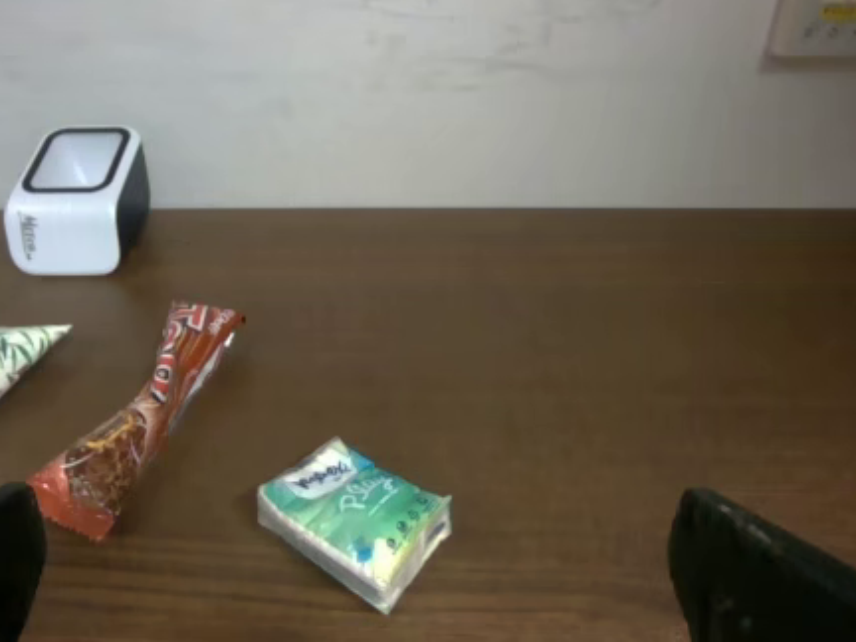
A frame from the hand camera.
[request] If you trim the photo inward from its left edge, which gets cut off first, the snack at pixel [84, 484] or the teal packet at pixel [351, 514]?
[reply] the snack
[request] After rotating the image 180 degrees, is the snack on the left or right of the teal packet at pixel [351, 514]?
[reply] right
